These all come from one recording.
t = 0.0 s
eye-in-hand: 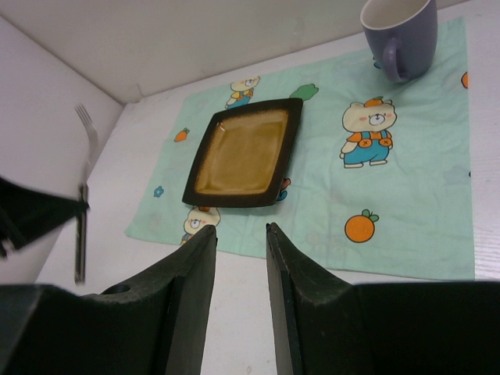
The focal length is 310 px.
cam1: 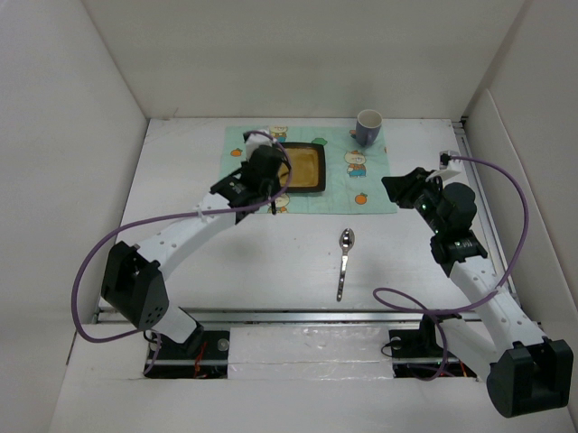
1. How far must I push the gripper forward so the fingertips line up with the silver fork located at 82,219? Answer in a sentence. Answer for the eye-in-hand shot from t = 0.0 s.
Counting only the direction the gripper points, the silver fork located at 82,219 is ahead of the jaw tips by 0.123 metres.
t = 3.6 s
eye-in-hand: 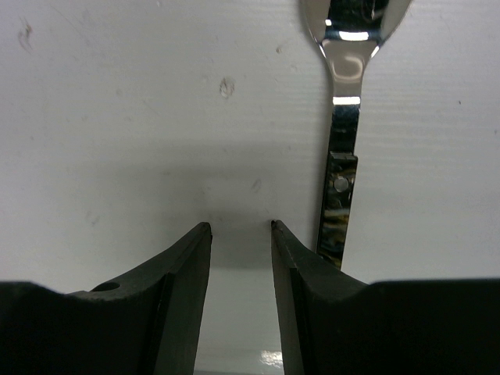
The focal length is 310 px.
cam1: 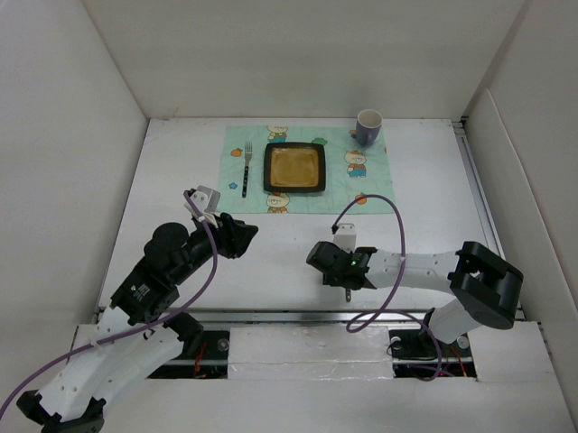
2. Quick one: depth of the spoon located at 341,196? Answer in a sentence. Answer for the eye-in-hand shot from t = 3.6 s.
The spoon located at 341,196 appears at a camera distance of 0.140 metres.
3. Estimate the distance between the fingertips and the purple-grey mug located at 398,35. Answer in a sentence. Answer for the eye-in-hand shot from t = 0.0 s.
Measured at the fingertips, my distance to the purple-grey mug located at 398,35 is 0.330 metres.
